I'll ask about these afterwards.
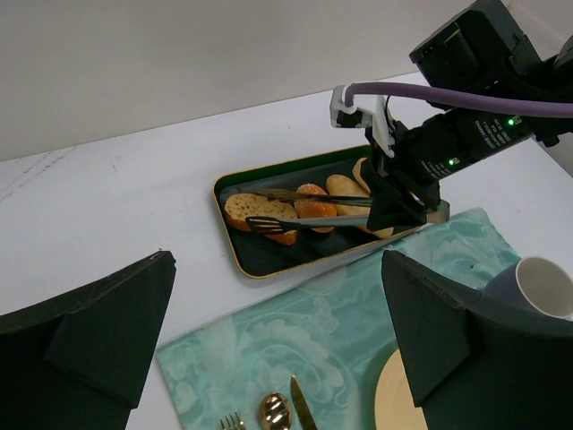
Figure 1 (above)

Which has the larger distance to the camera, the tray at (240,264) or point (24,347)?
The tray at (240,264)
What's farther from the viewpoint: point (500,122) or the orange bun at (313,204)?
The orange bun at (313,204)
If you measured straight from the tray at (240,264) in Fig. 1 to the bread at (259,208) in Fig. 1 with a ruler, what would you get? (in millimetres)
89 mm
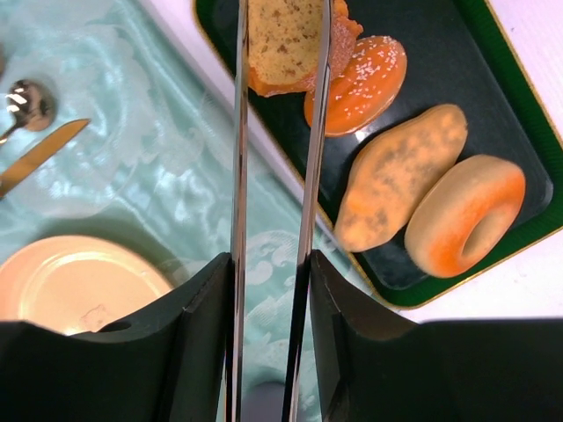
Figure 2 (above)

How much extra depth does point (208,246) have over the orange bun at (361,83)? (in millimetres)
78 mm
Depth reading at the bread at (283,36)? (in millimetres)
201 mm
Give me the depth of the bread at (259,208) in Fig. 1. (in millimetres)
521 mm
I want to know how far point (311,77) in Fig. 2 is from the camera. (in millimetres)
208 mm
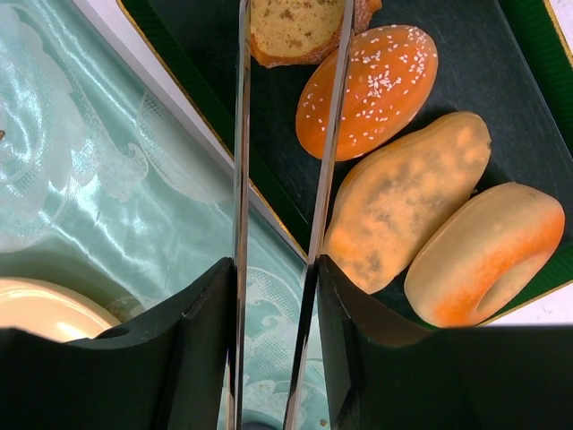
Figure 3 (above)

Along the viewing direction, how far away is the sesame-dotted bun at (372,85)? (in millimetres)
169 mm
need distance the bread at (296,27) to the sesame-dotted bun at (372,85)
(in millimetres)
53 mm
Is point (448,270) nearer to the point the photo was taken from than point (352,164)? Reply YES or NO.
YES
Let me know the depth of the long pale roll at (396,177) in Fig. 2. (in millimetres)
252 mm
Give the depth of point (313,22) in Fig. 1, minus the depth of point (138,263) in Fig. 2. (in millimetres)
269 mm
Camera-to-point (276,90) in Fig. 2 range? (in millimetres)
216 mm
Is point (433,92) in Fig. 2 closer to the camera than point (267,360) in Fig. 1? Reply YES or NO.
YES
